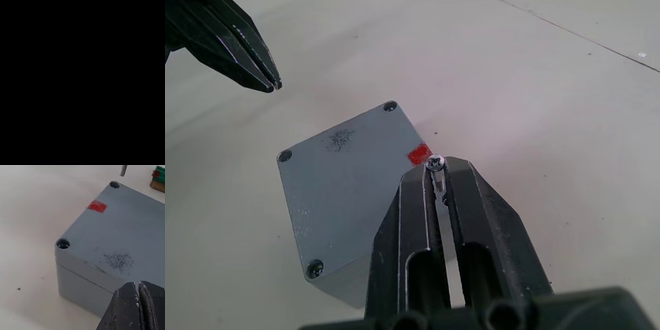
Camera-wise, the spot at pixel (76, 244) or the spot at pixel (31, 284), which is closer? Format: JSON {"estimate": "spot at pixel (76, 244)"}
Which is more close to camera, the spot at pixel (24, 313) or the lid at (129, 236)? Format: JSON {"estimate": "lid at (129, 236)"}
Tell me the distance from the camera to the spot at pixel (118, 307). (in cm) Format: JSON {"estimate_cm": 7.2}
How far from the camera would you say the spot at pixel (9, 289) is? (in cm) Format: JSON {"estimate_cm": 19.0}
